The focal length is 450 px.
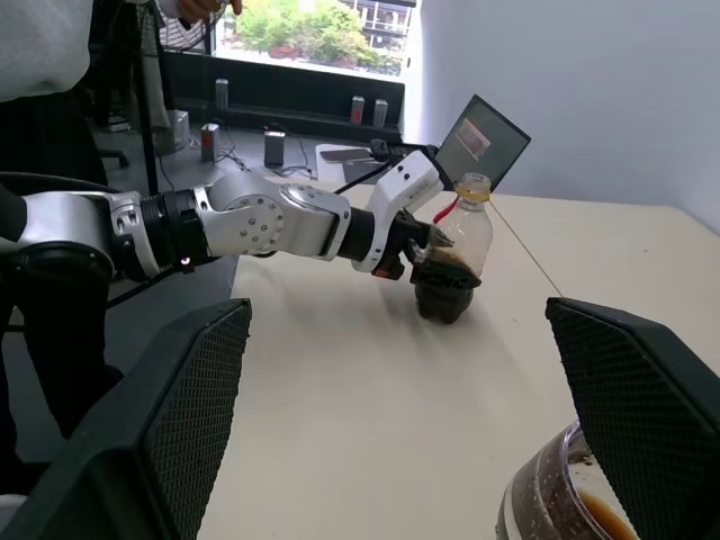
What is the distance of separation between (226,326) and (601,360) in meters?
0.07

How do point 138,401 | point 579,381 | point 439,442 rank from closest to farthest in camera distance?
point 138,401 → point 579,381 → point 439,442

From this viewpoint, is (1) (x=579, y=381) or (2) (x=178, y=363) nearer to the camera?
(2) (x=178, y=363)

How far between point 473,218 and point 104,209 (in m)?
0.31

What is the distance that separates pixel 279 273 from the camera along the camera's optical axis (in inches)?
19.01

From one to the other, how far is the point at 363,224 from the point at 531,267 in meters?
0.28

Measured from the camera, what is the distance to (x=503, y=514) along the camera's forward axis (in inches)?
6.77

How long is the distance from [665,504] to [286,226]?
1.053 feet

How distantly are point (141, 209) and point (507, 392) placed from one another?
0.34 metres

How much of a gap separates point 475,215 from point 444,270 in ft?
0.19

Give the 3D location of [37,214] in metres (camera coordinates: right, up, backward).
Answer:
(-0.210, 0.037, -0.293)

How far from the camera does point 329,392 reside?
36.6 centimetres

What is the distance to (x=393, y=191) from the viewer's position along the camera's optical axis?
14.78 inches

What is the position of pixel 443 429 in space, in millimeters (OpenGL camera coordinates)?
(72, -127, -351)

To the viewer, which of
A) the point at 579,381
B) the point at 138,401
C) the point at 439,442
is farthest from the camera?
the point at 439,442

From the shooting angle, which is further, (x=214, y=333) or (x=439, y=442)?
(x=439, y=442)

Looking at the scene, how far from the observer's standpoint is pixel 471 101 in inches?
35.97

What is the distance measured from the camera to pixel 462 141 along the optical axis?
910mm

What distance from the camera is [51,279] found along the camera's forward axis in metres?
0.29

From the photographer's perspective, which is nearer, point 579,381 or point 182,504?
point 182,504

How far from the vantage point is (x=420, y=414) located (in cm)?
36.1

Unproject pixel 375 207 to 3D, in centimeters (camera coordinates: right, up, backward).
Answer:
(1.9, 5.5, -39.2)

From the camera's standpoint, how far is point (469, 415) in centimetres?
36.6
